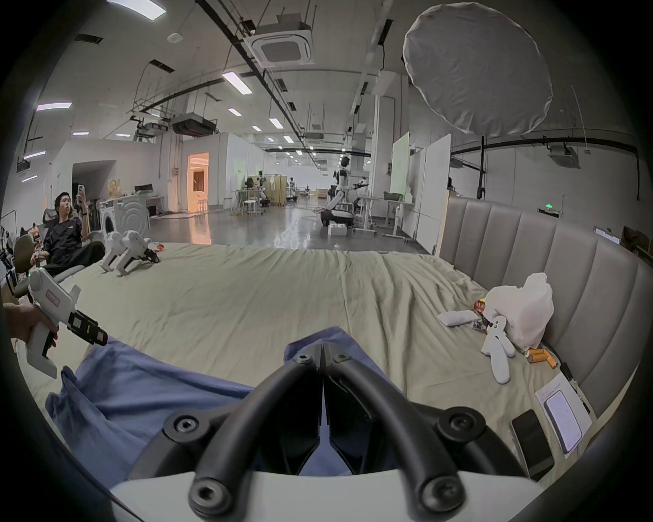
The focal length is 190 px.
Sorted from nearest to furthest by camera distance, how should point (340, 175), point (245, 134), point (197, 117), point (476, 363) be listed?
point (476, 363)
point (340, 175)
point (197, 117)
point (245, 134)

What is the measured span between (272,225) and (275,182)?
3024 mm

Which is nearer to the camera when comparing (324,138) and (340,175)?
(340,175)

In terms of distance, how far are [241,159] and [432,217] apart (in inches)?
265.37

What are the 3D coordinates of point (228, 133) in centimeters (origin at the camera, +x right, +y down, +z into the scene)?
(-341.4, -446.0, 516.9)

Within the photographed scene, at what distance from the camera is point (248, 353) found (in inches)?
12.91

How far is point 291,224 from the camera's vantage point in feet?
14.04

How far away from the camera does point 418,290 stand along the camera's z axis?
605mm

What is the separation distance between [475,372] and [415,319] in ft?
0.69

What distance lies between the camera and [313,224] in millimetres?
4355

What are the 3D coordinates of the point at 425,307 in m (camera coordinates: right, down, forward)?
(0.289, 0.134, 0.507)

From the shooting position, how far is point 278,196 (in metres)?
6.44

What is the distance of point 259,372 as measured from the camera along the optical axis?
0.953 feet

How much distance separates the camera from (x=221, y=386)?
24.6 cm

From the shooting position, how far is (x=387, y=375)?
298 millimetres

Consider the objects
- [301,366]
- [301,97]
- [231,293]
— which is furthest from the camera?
[301,97]

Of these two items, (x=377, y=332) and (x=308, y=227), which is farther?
(x=308, y=227)

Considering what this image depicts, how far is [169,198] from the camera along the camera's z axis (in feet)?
16.94

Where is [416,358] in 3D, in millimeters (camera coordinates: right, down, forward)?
(182, 198, 337)

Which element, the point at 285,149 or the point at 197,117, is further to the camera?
the point at 285,149

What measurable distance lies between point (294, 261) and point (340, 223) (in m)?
3.16

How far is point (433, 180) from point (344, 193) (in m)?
1.87

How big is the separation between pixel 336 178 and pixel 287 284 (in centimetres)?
367.7
